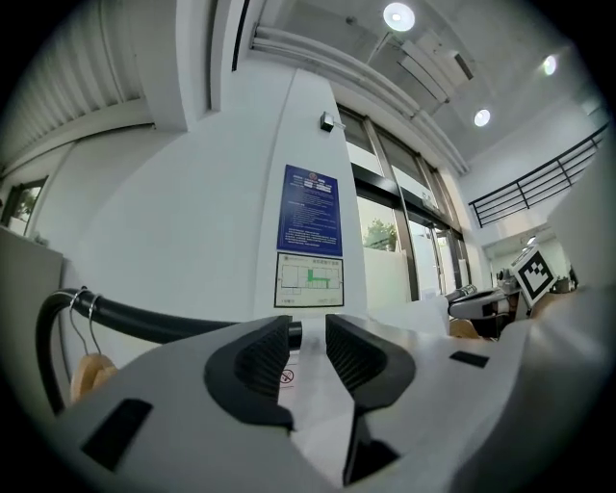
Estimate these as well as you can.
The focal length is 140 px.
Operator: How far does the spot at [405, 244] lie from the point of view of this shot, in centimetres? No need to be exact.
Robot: Roughly 137 cm from the viewpoint.
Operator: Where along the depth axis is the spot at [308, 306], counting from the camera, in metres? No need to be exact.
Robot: It's about 0.53 m away.
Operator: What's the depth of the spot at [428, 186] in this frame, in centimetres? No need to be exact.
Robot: 247 cm or so.
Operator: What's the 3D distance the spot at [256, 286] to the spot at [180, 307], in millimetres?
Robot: Around 280 mm, point to point.
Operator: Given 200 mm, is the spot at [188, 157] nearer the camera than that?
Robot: no
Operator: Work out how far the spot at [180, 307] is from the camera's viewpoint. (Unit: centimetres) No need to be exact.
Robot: 38 cm or so.
